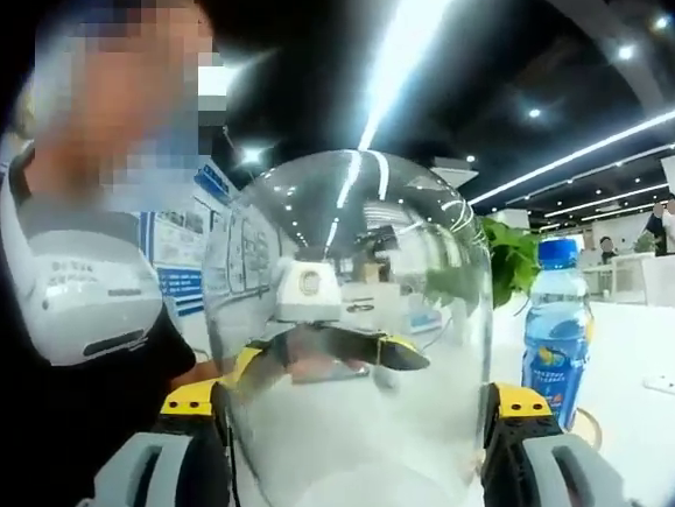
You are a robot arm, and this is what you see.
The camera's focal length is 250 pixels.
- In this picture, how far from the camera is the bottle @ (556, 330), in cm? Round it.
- Maybe 13 cm.
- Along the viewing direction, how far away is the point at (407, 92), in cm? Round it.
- The point at (407, 92) sits about 219 cm away.
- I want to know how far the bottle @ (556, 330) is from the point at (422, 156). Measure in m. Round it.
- I'd say 3.86 m.
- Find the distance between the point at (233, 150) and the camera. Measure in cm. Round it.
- That's 314 cm.
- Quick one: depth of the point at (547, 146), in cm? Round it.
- Maybe 242 cm.
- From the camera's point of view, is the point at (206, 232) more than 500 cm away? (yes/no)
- No.
